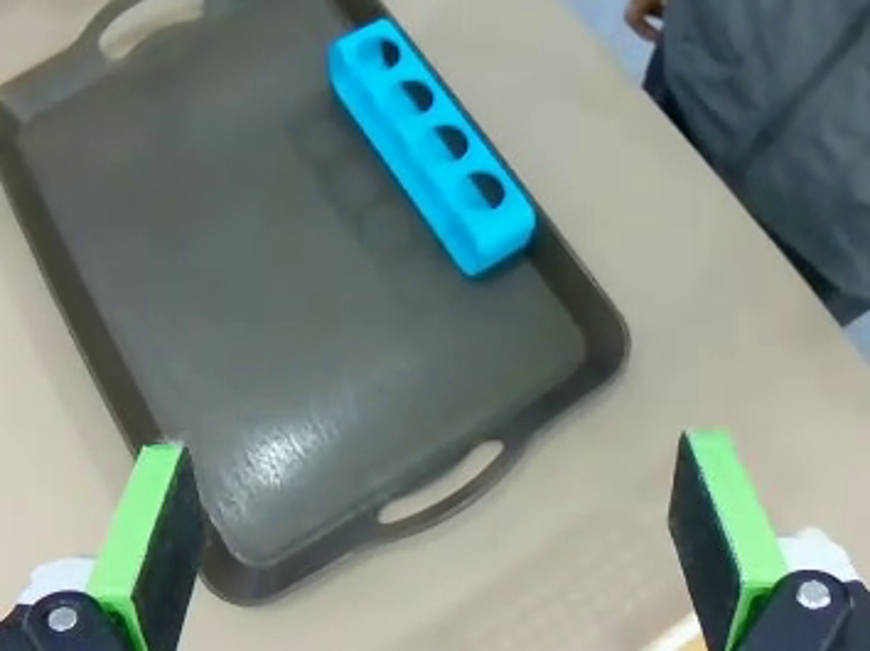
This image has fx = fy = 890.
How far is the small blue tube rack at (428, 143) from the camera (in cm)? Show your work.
True size ≈ 17.4 cm
Edges: (350, 34), (511, 257)
Size in the image = √((511 - 350)² + (257 - 34)²) = 275 px
Depth = focal length × true size / size in the image = 890 × 17.4 / 275 = 56.3 cm
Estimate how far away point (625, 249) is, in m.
0.571
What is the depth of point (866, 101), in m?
0.524
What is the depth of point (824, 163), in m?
0.582
